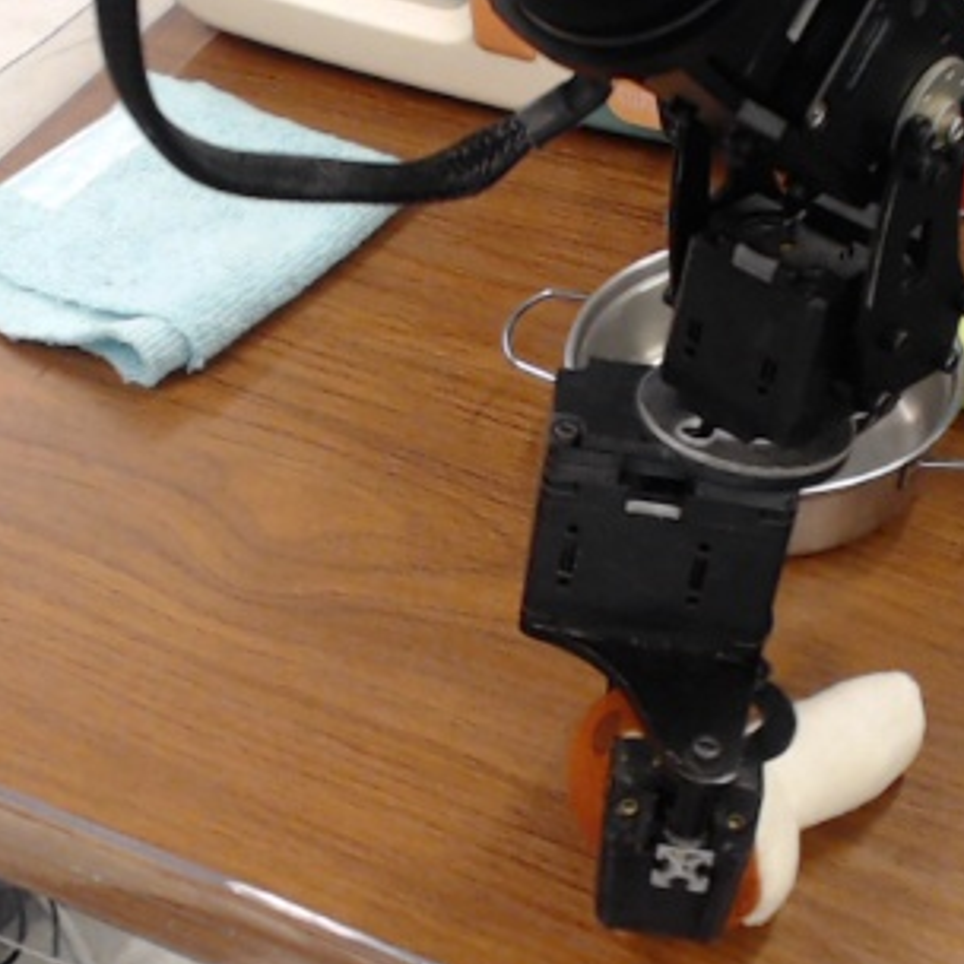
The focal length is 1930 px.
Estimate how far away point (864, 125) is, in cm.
28.9
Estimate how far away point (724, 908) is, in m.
0.377
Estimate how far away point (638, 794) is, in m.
0.356
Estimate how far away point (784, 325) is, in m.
0.325
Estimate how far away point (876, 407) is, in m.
0.337
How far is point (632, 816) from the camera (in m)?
0.360
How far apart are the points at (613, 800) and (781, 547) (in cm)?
5.7
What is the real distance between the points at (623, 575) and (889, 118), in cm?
10.1
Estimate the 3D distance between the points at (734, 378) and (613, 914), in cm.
11.6
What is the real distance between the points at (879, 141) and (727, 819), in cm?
13.1
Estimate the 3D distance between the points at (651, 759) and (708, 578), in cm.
3.5
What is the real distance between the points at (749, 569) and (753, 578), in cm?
0.2
